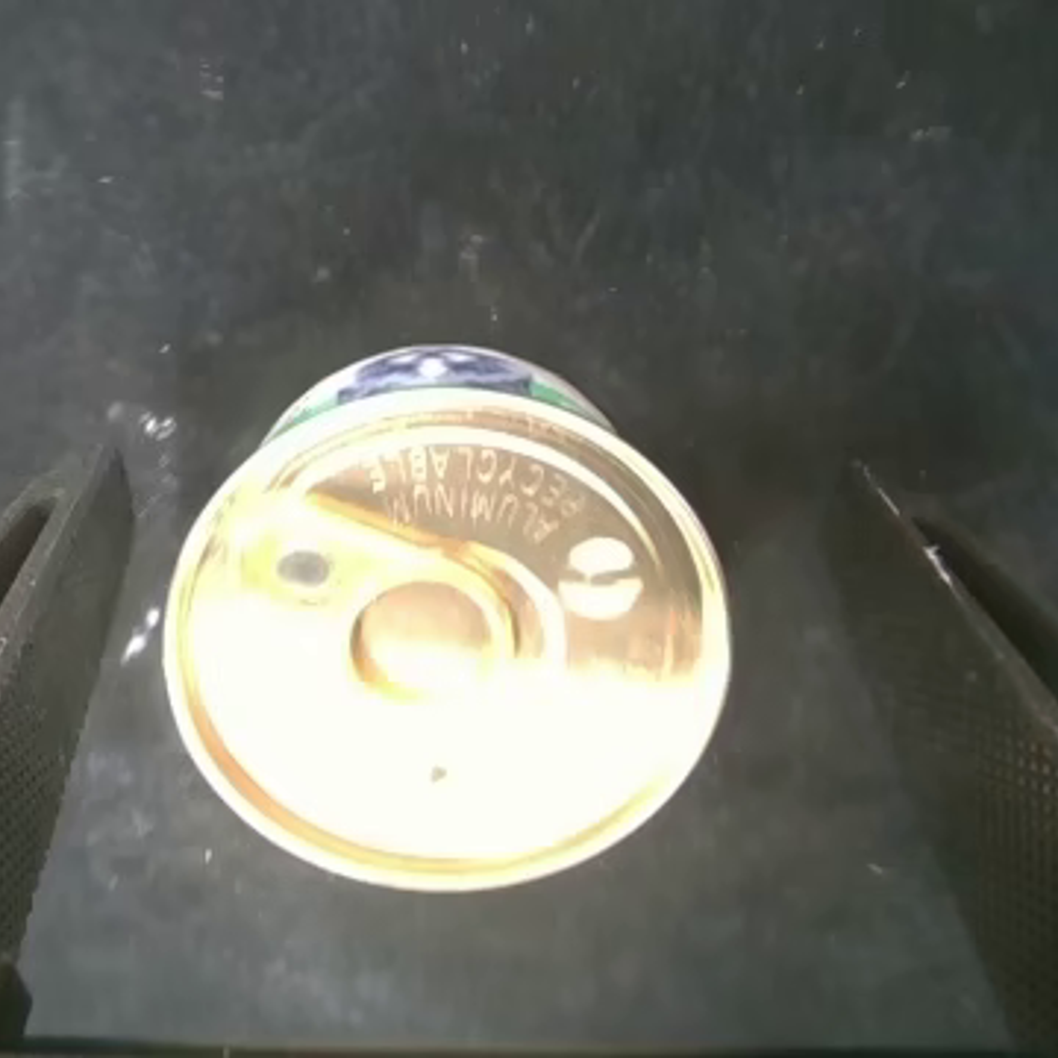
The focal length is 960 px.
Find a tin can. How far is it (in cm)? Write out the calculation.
Location: (448, 636)
Edge pixels: (255, 827), (631, 451)
Apparent size = √((631 - 255)² + (827 - 451)²) = 532 px
True size ≈ 6.1 cm
Distance from the camera = focal length · true size / apparent size = 960 · 6.1 / 532 = 11.0 cm
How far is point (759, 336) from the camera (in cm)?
12.9
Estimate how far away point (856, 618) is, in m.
0.124
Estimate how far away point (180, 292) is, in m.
0.129
